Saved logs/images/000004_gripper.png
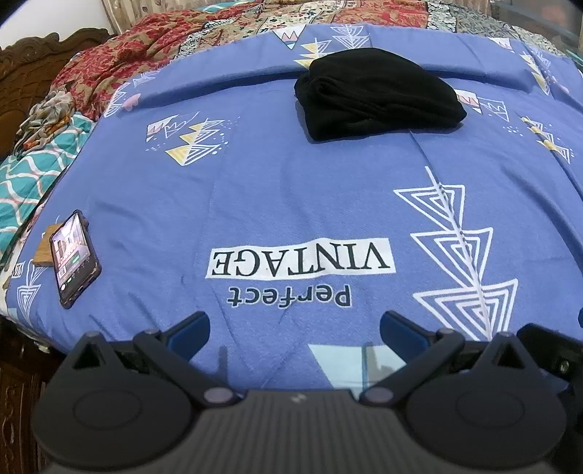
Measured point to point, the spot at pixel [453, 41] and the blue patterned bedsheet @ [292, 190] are 582 millimeters apart.
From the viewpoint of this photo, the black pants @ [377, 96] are 289 millimeters away.
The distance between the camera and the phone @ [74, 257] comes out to 260 millimeters.
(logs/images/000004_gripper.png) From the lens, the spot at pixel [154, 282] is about 234 millimeters away.
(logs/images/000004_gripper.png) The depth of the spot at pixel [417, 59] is 417 millimeters.
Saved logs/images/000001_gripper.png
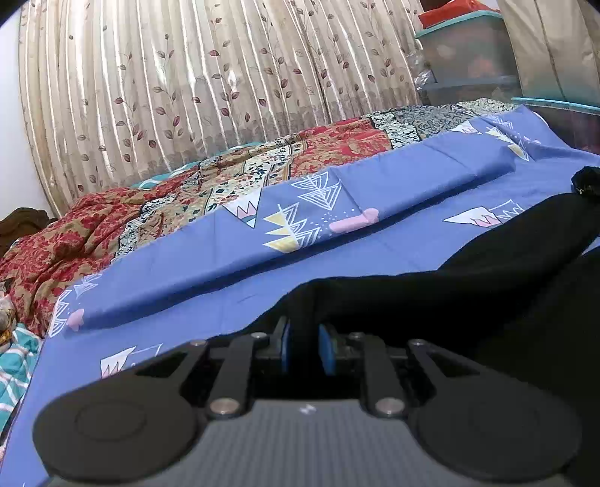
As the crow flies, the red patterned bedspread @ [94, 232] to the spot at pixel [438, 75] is 1514 millimeters.
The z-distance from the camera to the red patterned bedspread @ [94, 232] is 611 millimeters.
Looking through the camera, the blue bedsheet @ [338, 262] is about 395 millimeters away.
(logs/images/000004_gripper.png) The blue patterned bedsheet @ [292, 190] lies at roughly 280 millimeters from the camera.
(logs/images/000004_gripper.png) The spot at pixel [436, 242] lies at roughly 215 millimeters from the camera.
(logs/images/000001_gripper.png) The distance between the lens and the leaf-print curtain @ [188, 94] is 938 millimeters.
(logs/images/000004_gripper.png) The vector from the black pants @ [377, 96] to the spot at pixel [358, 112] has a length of 35 millimeters.
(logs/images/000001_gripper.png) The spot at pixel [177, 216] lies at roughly 548 millimeters from the camera.
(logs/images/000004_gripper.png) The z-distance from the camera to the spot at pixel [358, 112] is 298 millimeters.
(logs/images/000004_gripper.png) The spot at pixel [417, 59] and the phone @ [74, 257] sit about 686 millimeters from each other.
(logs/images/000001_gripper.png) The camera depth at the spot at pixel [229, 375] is 70 millimeters.
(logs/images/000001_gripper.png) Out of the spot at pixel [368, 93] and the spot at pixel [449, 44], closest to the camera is the spot at pixel [449, 44].
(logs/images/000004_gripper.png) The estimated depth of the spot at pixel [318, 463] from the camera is 39 millimeters.
